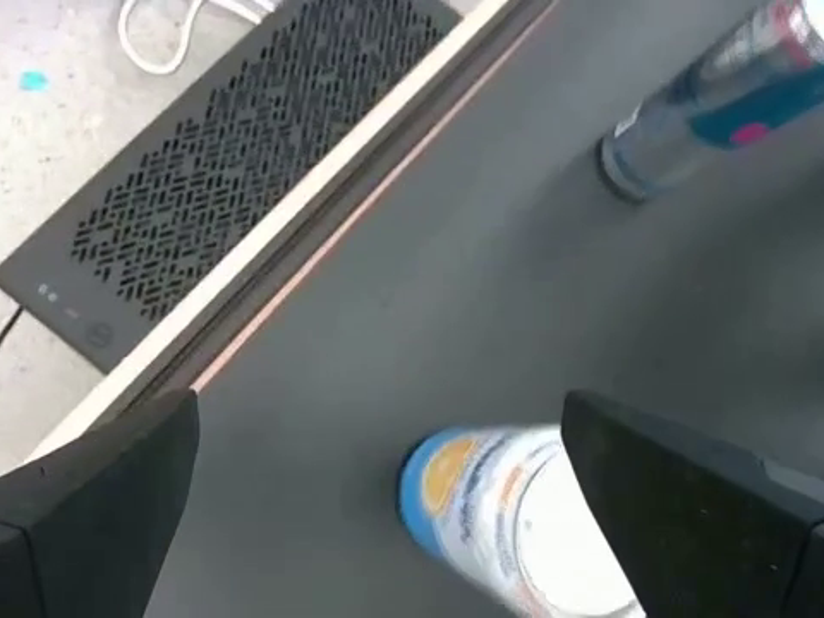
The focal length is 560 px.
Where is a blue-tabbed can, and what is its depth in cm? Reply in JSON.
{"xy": [807, 45], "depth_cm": 22.7}
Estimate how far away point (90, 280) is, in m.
0.553
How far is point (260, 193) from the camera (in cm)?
60.0
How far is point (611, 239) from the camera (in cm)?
33.9
